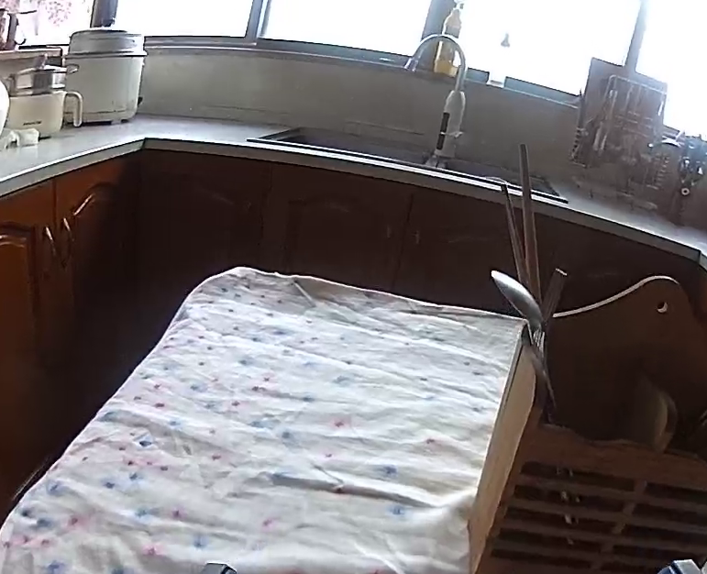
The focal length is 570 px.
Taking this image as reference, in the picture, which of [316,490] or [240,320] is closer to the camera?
[316,490]

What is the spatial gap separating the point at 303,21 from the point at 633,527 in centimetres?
206.9

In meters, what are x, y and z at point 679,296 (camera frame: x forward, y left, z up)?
(0.278, -0.179, 0.002)

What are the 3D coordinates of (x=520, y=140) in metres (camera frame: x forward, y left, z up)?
(1.739, -0.514, 0.489)

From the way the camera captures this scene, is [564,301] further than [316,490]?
Yes

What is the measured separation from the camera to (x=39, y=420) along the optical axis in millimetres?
1135

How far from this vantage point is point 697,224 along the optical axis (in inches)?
62.79

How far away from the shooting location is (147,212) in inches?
56.53

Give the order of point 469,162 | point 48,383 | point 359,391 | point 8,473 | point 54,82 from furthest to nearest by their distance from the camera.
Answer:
point 469,162
point 54,82
point 48,383
point 8,473
point 359,391

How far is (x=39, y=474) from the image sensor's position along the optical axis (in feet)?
3.749

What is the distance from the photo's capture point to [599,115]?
4.932 feet

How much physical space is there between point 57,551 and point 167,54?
2.002 metres

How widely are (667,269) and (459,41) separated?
901 mm

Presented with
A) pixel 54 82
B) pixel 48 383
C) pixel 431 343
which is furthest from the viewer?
pixel 54 82

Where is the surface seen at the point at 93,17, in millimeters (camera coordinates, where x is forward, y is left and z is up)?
(1946, 1074, 1137)

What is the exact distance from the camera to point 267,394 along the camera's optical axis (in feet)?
1.465

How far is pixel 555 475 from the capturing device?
0.253 m

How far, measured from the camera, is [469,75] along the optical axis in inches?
69.64

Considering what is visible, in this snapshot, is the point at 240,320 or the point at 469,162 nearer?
the point at 240,320

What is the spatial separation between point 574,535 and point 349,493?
0.488ft

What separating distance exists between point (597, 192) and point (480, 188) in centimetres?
55.5

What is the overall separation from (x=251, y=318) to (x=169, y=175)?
3.143ft

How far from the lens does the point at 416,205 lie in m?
1.322
